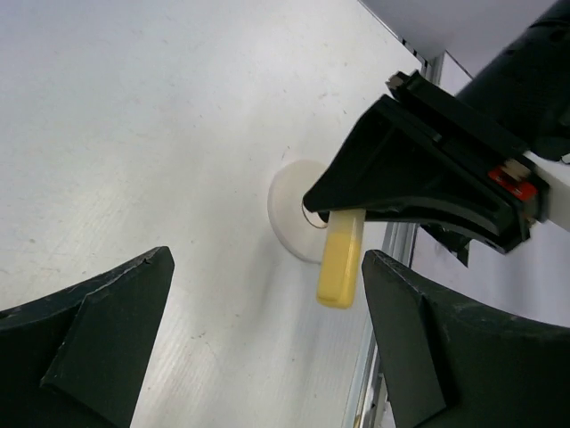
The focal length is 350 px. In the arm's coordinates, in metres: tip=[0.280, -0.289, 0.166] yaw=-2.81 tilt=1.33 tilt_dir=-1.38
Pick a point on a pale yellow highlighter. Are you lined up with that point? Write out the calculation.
Pale yellow highlighter: pixel (341, 256)
Going straight down, the gripper lands at: (173, 304)
Error right in the image ≈ 0.068 m
Error up in the image ≈ 0.020 m
Image right, in the arm's axes = (cos(yaw), sin(yaw)) = (cos(-2.81), sin(-2.81)) = (-0.946, -0.326)
Image up, in the arm's axes = (-sin(yaw), cos(yaw)) = (0.326, -0.946)
Move = error right × image right + error up × image up = 0.068 × (-0.946, -0.326) + 0.020 × (0.326, -0.946) = (-0.058, -0.041) m
Target = tip + move = (0.280, -0.289) + (-0.058, -0.041) = (0.222, -0.330) m
Length of the move = √((-0.058)² + (-0.041)²) = 0.071 m
Lined up (within 0.02 m)? 0.071 ≥ 0.02, so no
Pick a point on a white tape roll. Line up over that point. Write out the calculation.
White tape roll: pixel (299, 236)
Going straight down, the gripper lands at: (173, 304)
Error right in the image ≈ 0.111 m
Error up in the image ≈ 0.074 m
Image right, in the arm's axes = (cos(yaw), sin(yaw)) = (cos(-2.81), sin(-2.81)) = (-0.946, -0.326)
Image up, in the arm's axes = (-sin(yaw), cos(yaw)) = (0.326, -0.946)
Move = error right × image right + error up × image up = 0.111 × (-0.946, -0.326) + 0.074 × (0.326, -0.946) = (-0.081, -0.106) m
Target = tip + move = (0.280, -0.289) + (-0.081, -0.106) = (0.199, -0.395) m
Length of the move = √((-0.081)² + (-0.106)²) = 0.133 m
Lined up to begin with (within 0.02 m)? 0.133 ≥ 0.02, so no
